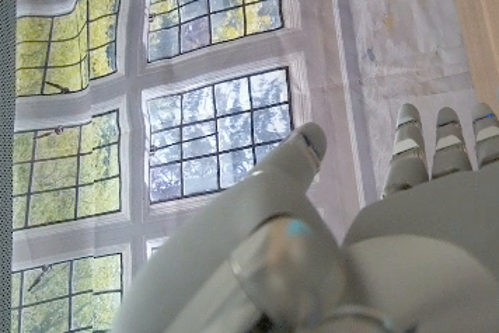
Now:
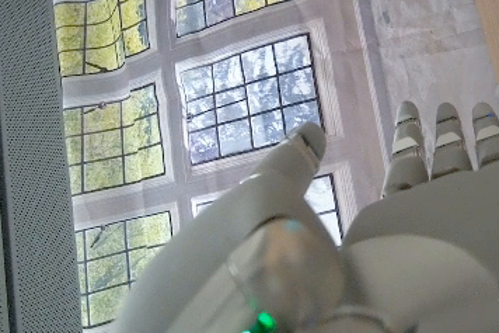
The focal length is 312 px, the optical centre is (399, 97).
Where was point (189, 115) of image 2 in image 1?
[153, 148]
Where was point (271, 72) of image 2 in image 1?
[245, 106]
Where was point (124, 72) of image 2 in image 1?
[86, 95]
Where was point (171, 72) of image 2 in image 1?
[137, 99]
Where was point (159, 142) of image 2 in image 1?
[117, 175]
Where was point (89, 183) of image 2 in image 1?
[34, 216]
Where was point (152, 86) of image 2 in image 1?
[115, 113]
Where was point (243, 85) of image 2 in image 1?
[214, 118]
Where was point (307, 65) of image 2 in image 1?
[284, 101]
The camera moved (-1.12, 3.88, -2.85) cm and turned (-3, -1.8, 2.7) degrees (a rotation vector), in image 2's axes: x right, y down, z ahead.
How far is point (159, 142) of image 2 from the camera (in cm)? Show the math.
Match in image 1: (117, 175)
Lens distortion: small, but non-square pixels can throw off triangulation
Estimated depth ≈ 59.3 cm
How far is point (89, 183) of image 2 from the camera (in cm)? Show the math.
Match in image 1: (34, 216)
Lens distortion: small, but non-square pixels can throw off triangulation
Estimated depth ≈ 61.5 cm
